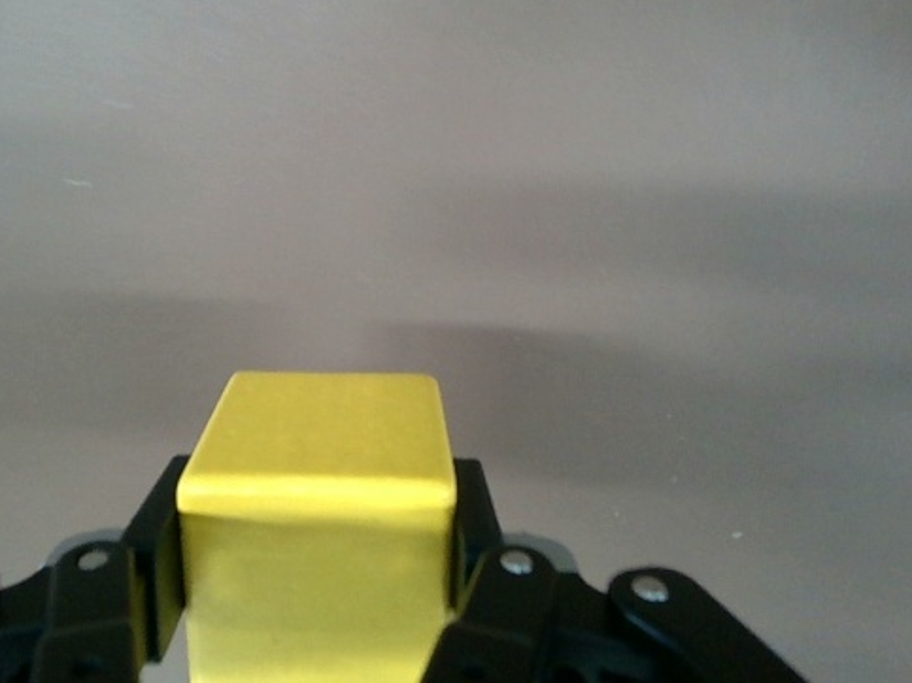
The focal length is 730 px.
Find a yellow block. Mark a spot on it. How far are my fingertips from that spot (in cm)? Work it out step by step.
Where the fingertips would meet: pixel (330, 499), depth ≈ 16.4 cm
Yellow block: pixel (316, 521), depth ≈ 12.8 cm
Ahead = object depth - fingertip depth = 12.8 - 16.4 = -3.6 cm
Right of the fingertips ≈ 0.0 cm
Down from the fingertips ≈ -0.9 cm
Total distance = √(ahead² + right² + down²) = √((-3.6)² + 0.0² + (-0.9)²) = 3.7 cm
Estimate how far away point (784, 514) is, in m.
0.293
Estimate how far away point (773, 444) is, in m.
0.286
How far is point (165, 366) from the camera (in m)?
0.295
